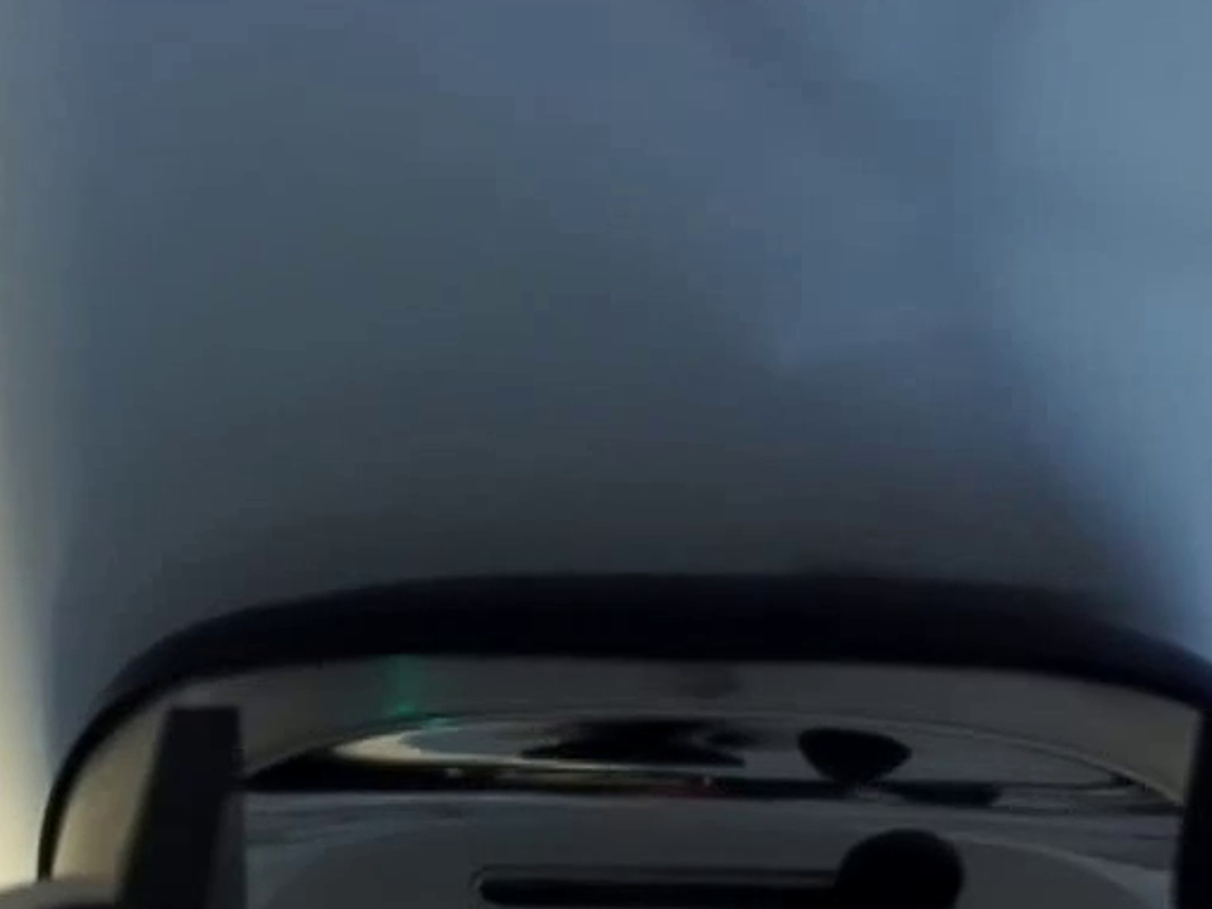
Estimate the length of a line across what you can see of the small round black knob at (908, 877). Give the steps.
Real span ≈ 1.4 cm
Opposite edges: (836, 877), (962, 877)
Span in the image = 962 - 836 = 126 px
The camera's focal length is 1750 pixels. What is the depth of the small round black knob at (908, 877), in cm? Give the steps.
Distance = focal length * real span / span in the image = 1750 * 1.4 / 126 = 19.4 cm
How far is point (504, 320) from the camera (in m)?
0.21
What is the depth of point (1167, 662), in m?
0.24
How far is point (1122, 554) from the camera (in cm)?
23.3
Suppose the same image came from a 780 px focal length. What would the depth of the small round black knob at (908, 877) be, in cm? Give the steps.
Distance = focal length * real span / span in the image = 780 * 1.4 / 126 = 8.7 cm
